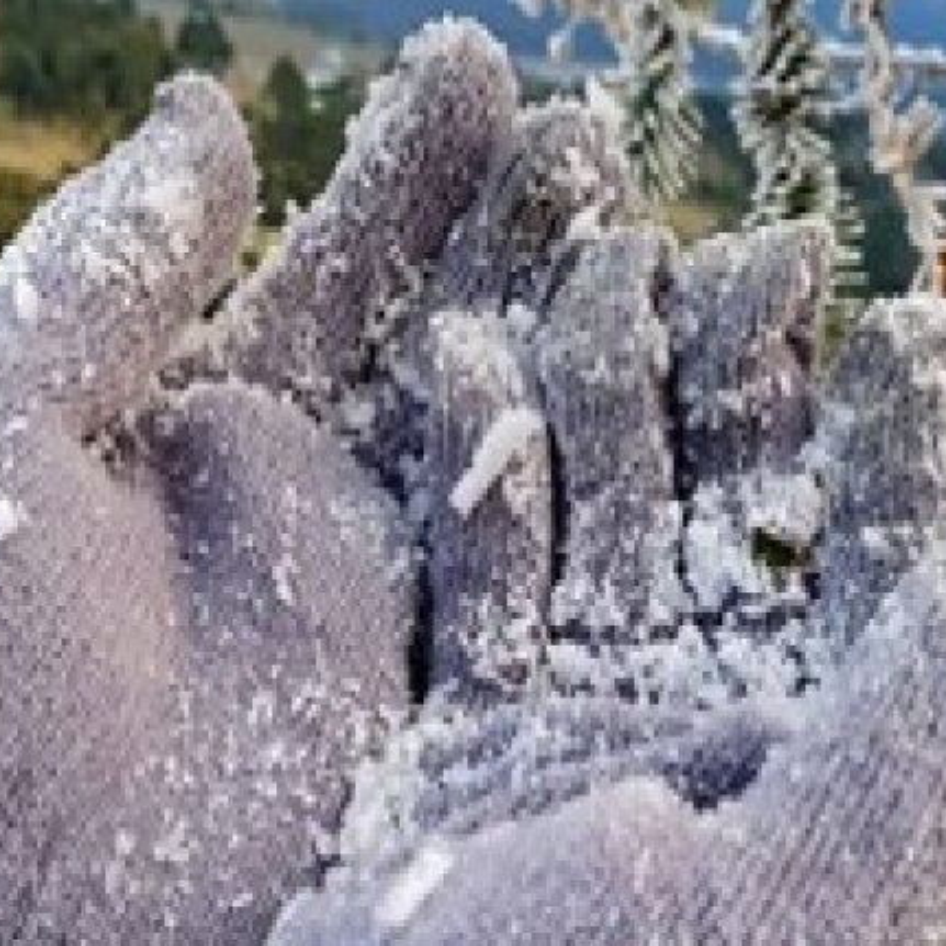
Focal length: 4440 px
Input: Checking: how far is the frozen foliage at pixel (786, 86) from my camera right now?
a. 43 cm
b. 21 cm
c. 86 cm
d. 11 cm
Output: c
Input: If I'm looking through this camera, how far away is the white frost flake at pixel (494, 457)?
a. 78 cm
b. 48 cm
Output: a
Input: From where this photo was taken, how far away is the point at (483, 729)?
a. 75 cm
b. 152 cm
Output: a
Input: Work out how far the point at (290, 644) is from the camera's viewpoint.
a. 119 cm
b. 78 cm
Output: b
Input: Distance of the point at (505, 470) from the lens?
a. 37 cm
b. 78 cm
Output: b
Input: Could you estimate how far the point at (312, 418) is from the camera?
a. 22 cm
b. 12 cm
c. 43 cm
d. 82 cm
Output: d
